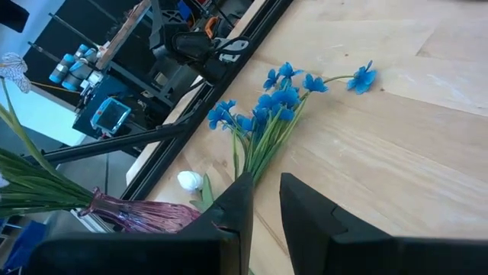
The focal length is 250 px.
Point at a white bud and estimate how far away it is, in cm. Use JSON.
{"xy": [191, 179], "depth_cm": 37.5}
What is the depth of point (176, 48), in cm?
43.0
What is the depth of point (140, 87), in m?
2.407
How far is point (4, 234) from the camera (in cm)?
350.9
